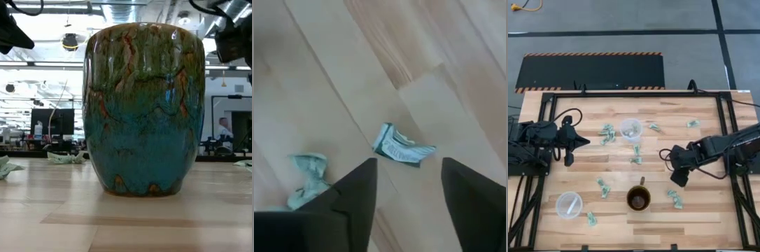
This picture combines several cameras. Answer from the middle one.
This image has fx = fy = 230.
Tell me how much farther the gripper must advance to line up with the wrapper at x=401, y=146.
A. 0.039 m B. 0.069 m

B.

Check whether the end effector's approach axis comes within 0.01 m of the wrapper at x=401, y=146.
A. No B. Yes

A.

